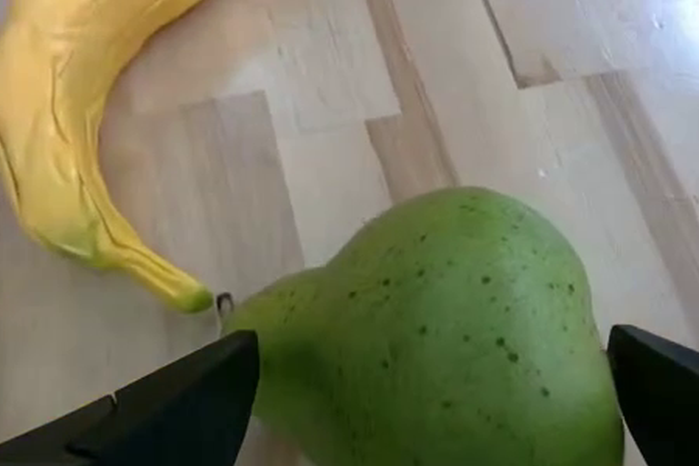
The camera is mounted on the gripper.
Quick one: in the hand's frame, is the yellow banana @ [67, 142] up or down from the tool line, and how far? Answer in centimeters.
It's 4.0 cm up.
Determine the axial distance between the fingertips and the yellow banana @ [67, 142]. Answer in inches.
The yellow banana @ [67, 142] is 1.7 in ahead.
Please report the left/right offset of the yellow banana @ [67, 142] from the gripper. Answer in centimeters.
It's 10.0 cm to the left.
